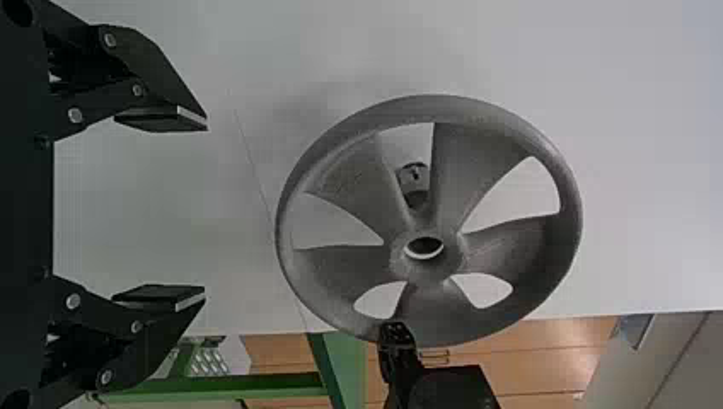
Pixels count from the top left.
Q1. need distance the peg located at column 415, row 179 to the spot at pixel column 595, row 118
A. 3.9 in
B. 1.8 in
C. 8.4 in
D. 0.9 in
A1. C

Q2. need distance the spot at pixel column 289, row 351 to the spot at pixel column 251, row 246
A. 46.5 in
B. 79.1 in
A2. A

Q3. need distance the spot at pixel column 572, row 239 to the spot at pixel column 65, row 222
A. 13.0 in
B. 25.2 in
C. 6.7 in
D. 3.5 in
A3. B

